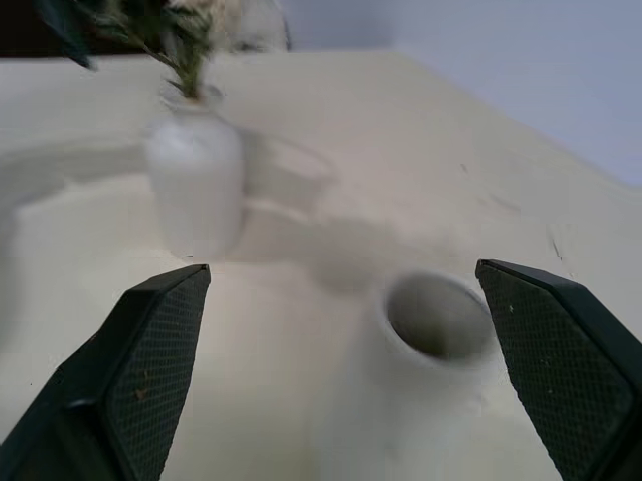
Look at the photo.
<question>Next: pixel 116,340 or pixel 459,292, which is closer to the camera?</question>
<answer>Pixel 116,340.</answer>
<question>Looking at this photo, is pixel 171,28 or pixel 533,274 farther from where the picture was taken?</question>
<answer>Pixel 171,28.</answer>
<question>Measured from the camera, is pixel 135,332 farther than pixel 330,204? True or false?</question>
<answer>False.</answer>
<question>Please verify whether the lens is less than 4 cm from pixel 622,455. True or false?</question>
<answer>False.</answer>
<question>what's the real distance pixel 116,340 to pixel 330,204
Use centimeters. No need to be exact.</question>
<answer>36 cm.</answer>
